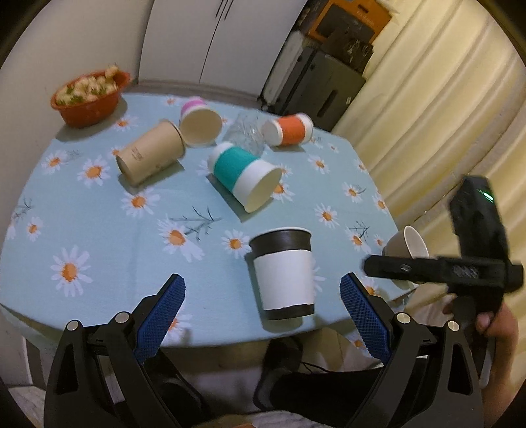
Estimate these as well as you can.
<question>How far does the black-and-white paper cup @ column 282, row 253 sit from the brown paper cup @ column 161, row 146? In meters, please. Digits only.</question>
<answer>0.205</answer>
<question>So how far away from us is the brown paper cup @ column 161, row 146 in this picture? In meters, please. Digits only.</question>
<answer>0.233</answer>
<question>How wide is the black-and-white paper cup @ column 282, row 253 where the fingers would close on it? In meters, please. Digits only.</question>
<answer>0.061</answer>
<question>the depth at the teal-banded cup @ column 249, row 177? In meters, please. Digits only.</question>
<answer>0.247</answer>
